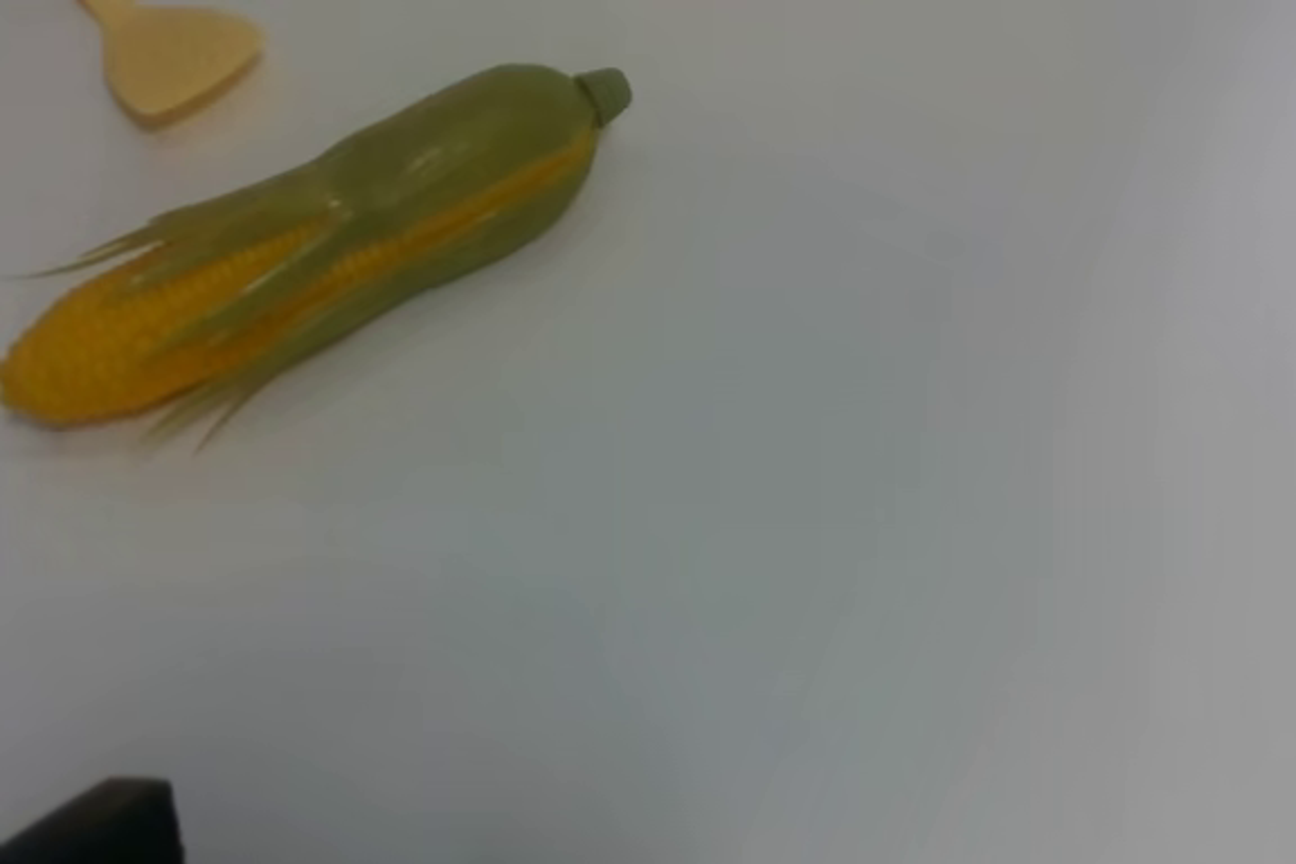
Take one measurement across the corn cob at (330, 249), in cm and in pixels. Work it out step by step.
Real size ~ 20.9 cm
Edge pixels: (15, 413), (628, 96)
Size in the image = sqrt((628 - 15)**2 + (413 - 96)**2) = 690 px
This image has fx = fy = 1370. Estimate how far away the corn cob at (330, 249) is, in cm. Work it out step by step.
Distance = focal length * real size / size in the image = 1370 * 20.9 / 690 = 41.5 cm
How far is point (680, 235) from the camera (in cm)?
44.8
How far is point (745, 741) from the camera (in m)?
0.370
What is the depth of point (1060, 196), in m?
0.459
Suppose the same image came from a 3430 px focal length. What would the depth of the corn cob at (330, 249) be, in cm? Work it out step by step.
Distance = focal length * real size / size in the image = 3430 * 20.9 / 690 = 103.9 cm
